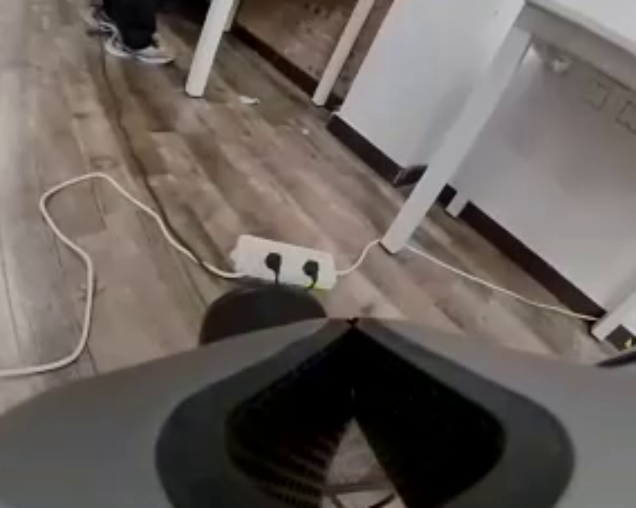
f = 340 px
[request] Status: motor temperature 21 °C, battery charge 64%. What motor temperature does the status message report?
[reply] 21 °C
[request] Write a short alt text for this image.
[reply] A power strip and its cord lie on a wood-look floor near white table legs, seen from above a grey gripper.
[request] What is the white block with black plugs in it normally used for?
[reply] It is used to supply electricity to several devices from one wall outlet.
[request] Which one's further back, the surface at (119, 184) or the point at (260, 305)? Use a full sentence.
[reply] Between the surface at (119, 184) and the point at (260, 305), the more distant from the lens is the surface at (119, 184).
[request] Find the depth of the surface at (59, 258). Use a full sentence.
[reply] The depth of the surface at (59, 258) is 55.4 cm.
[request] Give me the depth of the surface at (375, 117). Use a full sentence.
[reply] From the lens, the surface at (375, 117) is about 130.1 cm away.
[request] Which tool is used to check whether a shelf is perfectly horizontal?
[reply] A spirit level
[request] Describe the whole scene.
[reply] The view looks down at a wood-look floor with white table legs and white surfaces with dark trim along the bottom. A white power strip with two black plugs lies on the floor, with its pale cord trailing across the boards. Someone's feet are visible near the top left, and a dark grey gripper fills the bottom of the view.
